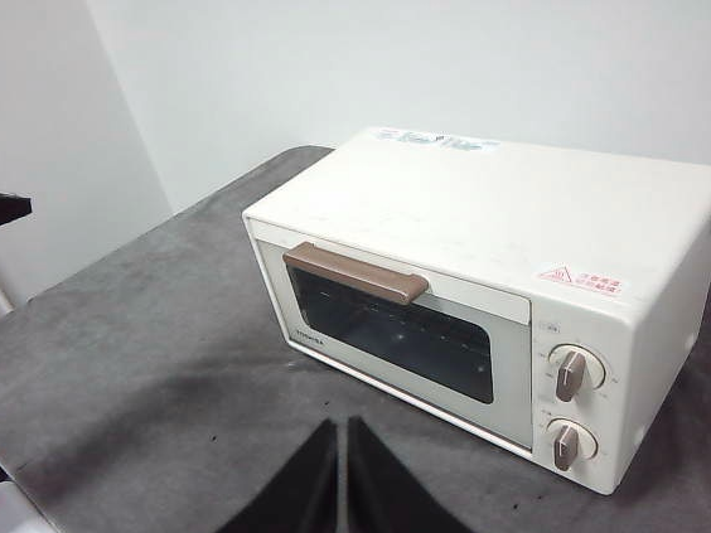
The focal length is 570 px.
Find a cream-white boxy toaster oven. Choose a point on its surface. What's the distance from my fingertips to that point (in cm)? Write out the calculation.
Where the fingertips would meet: pixel (343, 436), depth ≈ 12.3 cm
Cream-white boxy toaster oven: pixel (514, 286), depth ≈ 37.8 cm
Forward = object depth − fingertip depth = 37.8 − 12.3 = 25.5 cm
Right of the fingertips ≈ 11.6 cm
Down from the fingertips ≈ -3.9 cm
Straight-line distance = √(forward² + right² + down²) = √(25.5² + 11.6² + (-3.9)²) = 28.3 cm
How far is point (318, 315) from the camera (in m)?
0.59
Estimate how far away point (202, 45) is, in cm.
121.8
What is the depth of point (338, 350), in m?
0.60
